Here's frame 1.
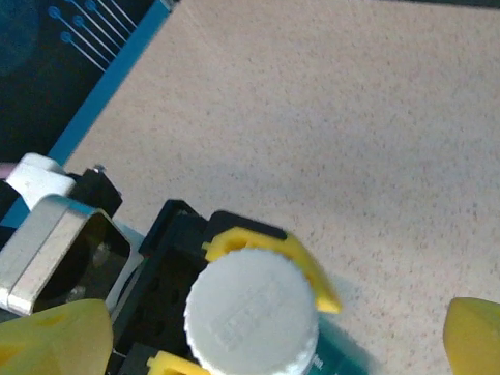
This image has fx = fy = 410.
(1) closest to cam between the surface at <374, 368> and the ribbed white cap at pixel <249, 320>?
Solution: the ribbed white cap at pixel <249, 320>
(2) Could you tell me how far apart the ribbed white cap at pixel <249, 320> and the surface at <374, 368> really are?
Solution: 30.8 centimeters
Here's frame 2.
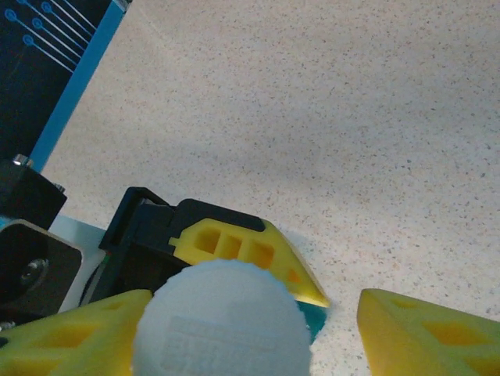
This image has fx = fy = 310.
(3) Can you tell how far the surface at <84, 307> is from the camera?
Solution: 7.7 centimeters
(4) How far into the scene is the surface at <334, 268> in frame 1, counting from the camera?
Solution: 43.2 centimeters
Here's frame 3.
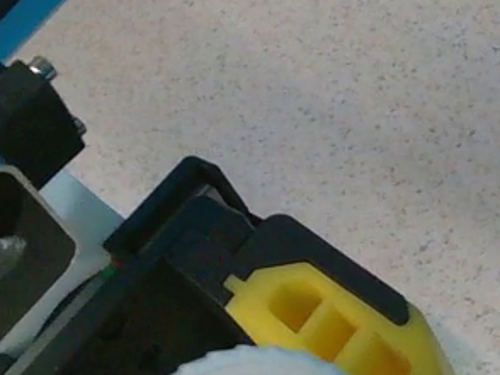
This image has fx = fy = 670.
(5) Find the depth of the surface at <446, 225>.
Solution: 40.9 centimeters
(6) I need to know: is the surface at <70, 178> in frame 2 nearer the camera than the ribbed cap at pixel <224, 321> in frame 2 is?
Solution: no
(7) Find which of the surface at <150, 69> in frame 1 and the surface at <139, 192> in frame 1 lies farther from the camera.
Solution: the surface at <150, 69> in frame 1
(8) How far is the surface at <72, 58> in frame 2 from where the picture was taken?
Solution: 64.7 centimeters
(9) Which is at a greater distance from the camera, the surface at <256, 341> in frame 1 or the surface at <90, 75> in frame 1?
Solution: the surface at <90, 75> in frame 1
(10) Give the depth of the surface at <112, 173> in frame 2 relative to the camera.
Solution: 51.3 centimeters
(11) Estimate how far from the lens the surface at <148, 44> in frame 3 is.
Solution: 59.9 centimeters
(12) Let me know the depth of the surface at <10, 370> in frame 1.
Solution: 6.5 centimeters
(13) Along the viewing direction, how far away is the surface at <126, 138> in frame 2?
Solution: 52.5 centimeters
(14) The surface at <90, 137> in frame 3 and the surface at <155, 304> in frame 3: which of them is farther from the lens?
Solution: the surface at <90, 137> in frame 3
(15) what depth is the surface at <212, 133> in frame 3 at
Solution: 52.4 centimeters
